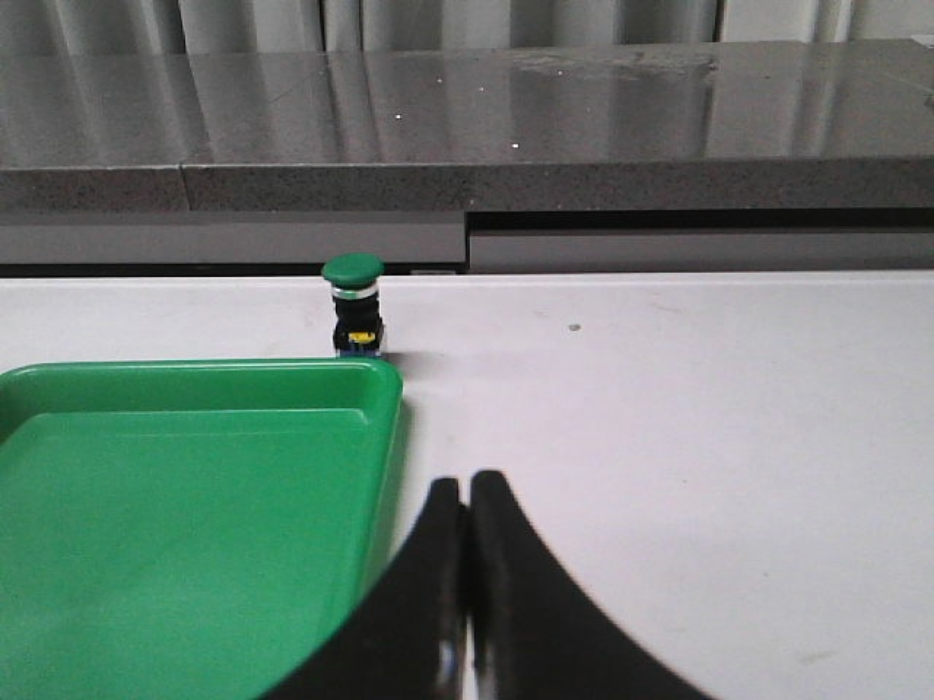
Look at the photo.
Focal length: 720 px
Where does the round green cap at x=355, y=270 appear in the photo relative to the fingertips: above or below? Above.
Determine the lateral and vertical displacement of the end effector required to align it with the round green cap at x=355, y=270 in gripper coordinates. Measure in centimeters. Left: 7.1 cm, then down: 4.7 cm.
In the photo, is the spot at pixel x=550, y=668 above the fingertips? No.
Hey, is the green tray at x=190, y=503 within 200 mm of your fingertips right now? No.
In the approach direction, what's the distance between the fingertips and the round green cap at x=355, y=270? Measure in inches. Around 12.9 in.
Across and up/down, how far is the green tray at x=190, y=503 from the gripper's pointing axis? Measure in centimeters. Left: 14.5 cm, then down: 14.3 cm.
